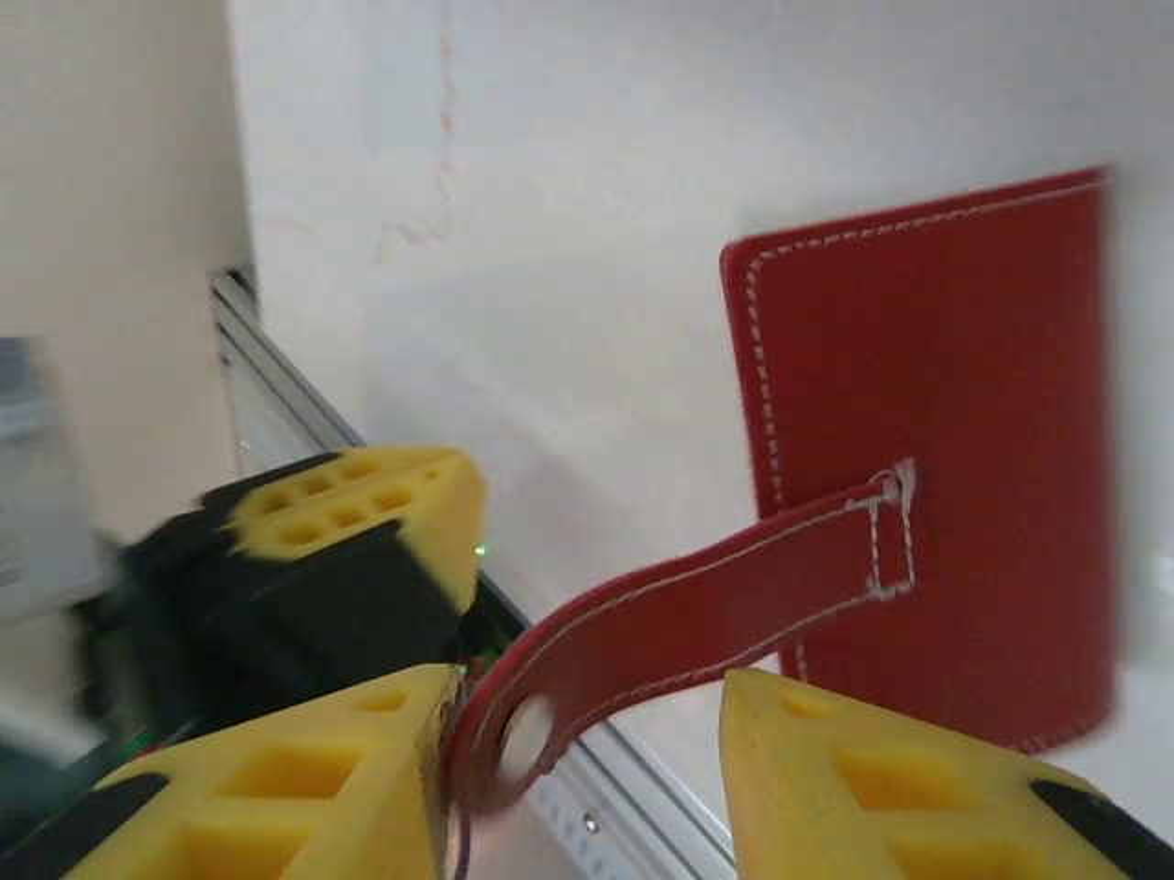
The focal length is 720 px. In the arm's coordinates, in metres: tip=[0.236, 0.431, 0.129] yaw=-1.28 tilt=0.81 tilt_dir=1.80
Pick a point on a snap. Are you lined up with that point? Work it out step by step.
Snap: pixel (523, 736)
Spot straight below the gripper: (782, 567)
Error right in the image ≈ -0.006 m
Error up in the image ≈ -0.006 m
Image right, in the arm's axes = (cos(yaw), sin(yaw)) = (cos(-1.28), sin(-1.28)) = (0.287, -0.958)
Image up, in the arm's axes = (-sin(yaw), cos(yaw)) = (0.958, 0.287)
Move = error right · image right + error up · image up = -0.006 · (0.287, -0.958) + (-0.006) · (0.958, 0.287) = (-0.007, 0.004) m
New position = tip + move = (0.236, 0.431) + (-0.007, 0.004) = (0.229, 0.435) m
Distance to move = √((-0.007)² + 0.004²) = 0.008 m
Lined up (within 0.02 m)? 0.008 < 0.02, so yes
